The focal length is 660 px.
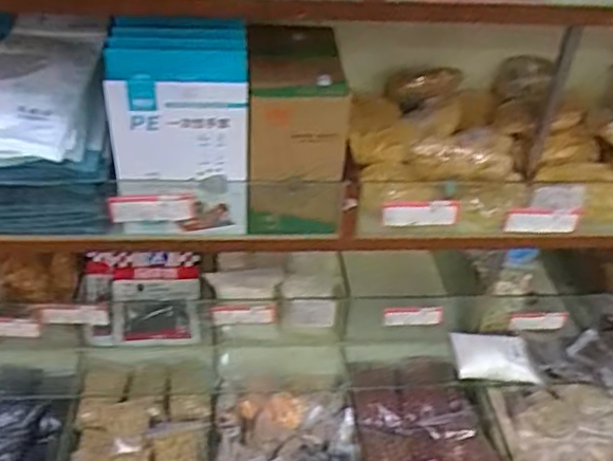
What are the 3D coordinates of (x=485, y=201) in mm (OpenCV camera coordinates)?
(214, -35, 784)

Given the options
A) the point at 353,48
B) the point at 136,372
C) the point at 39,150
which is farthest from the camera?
the point at 136,372

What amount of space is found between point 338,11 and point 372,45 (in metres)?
0.29

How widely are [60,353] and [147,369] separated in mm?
130

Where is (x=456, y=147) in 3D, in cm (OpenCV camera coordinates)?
(16.3, -9.0, 71.6)

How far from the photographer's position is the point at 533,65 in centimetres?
95.1

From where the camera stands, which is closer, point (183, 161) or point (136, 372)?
point (183, 161)

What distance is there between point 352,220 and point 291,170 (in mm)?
100

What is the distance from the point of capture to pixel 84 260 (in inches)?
38.49

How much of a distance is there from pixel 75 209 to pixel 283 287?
34.4 cm

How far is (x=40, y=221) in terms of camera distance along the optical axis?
73.9 cm

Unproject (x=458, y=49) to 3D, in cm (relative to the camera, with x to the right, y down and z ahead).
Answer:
(22.3, -26.6, 96.4)

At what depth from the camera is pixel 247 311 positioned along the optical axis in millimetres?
964

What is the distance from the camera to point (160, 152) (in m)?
0.69

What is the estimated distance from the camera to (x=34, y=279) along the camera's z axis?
3.243 ft

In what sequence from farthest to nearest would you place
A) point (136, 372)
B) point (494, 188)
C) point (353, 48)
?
point (136, 372) → point (353, 48) → point (494, 188)

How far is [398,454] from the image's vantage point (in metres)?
0.93

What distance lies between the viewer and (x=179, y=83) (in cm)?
64.5

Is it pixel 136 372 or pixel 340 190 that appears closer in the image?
pixel 340 190

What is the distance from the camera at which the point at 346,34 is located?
81.1cm

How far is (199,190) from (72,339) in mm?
394

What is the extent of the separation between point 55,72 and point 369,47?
398 millimetres

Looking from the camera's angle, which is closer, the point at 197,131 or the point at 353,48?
the point at 197,131
